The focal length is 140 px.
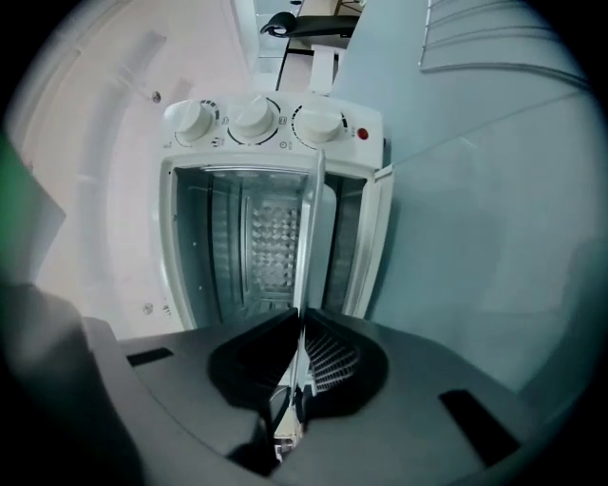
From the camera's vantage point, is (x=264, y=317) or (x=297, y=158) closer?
(x=264, y=317)

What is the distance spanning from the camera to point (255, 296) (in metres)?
0.396

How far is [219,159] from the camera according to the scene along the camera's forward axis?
11.6 cm

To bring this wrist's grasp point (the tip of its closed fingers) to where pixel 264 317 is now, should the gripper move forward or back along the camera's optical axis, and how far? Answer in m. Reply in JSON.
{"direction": "back", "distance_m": 0.022}

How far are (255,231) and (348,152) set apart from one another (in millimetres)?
317

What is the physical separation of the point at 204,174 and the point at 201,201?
44 mm

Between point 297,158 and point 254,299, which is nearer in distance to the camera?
point 297,158

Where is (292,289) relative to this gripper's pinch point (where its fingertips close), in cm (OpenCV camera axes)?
(-3.3, 9.7, 31.3)

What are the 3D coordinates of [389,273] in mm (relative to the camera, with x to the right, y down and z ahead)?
(91, 36, 141)

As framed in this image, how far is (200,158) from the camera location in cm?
11.2

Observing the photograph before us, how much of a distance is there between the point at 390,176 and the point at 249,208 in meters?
0.341

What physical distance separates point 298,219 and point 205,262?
24.8 centimetres

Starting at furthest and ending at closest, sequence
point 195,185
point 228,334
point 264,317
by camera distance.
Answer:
point 195,185 > point 264,317 > point 228,334

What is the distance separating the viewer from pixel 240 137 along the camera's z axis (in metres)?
0.107

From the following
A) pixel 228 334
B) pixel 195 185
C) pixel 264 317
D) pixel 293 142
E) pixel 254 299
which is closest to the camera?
pixel 228 334

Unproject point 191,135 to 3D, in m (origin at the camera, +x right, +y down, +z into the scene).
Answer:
(-0.109, -0.101, 0.097)

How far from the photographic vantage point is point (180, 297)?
0.470 feet

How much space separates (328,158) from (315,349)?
160mm

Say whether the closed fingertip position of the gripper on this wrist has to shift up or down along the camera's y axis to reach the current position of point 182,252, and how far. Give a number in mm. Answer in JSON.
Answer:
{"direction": "up", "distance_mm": 39}

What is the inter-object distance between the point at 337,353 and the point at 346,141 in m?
0.167

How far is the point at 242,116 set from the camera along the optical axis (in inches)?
3.81

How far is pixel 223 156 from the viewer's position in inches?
4.49

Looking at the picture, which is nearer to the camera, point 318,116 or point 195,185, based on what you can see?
point 318,116

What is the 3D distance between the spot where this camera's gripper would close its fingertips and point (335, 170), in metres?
0.130

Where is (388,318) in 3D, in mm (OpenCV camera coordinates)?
(89, 84, 130)

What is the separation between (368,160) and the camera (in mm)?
124

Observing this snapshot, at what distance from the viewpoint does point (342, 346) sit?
6.5 centimetres
